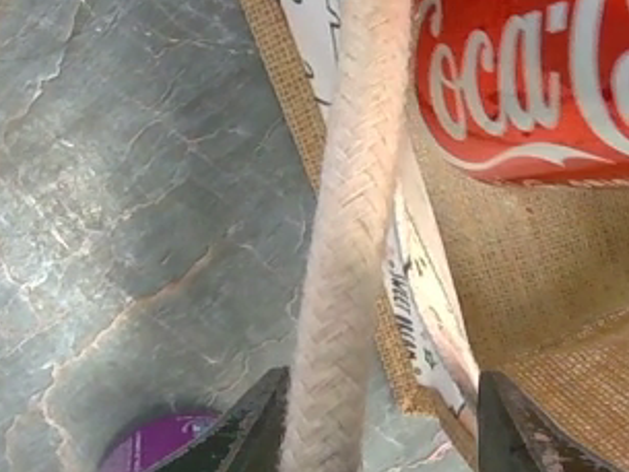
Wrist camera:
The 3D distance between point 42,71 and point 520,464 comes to 22 centimetres.
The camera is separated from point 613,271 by 31 centimetres.
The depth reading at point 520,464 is 9 centimetres.
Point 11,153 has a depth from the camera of 27 centimetres.
